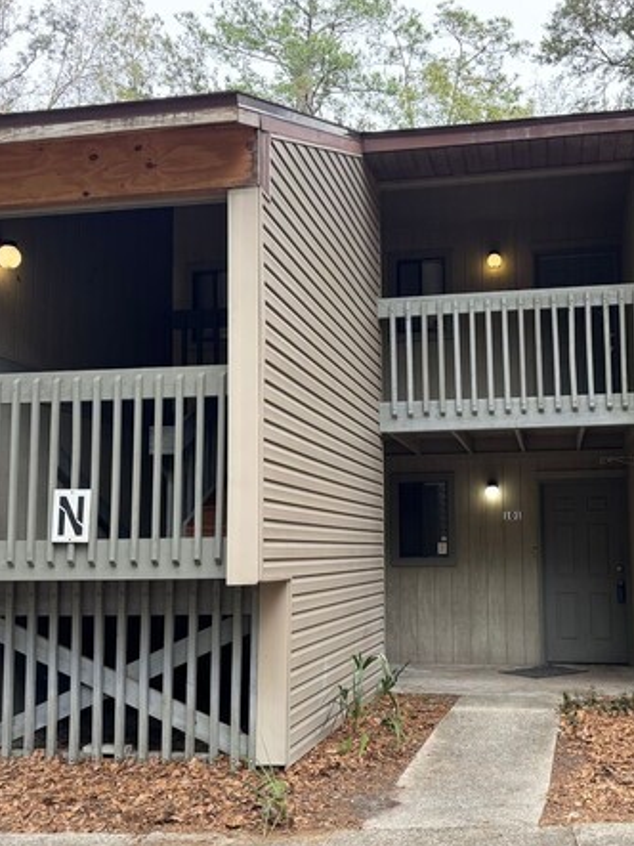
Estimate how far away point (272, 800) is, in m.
4.46
